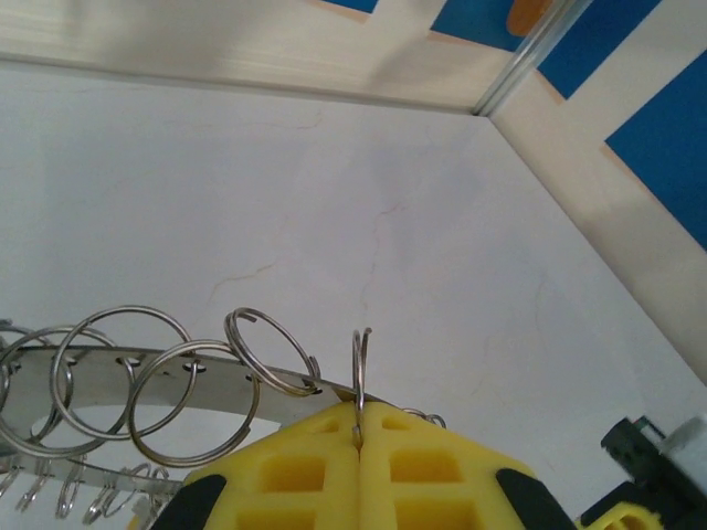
the surface at (524, 151) z distance from camera - 92 cm
the surface at (403, 437) range from camera - 7 cm
the surface at (352, 225) vs the surface at (312, 94) farther - The surface at (312, 94)
the surface at (335, 97) distance from lens - 71 cm
measured depth of the surface at (352, 146) - 64 cm
lens-to-surface at (640, 226) distance - 77 cm
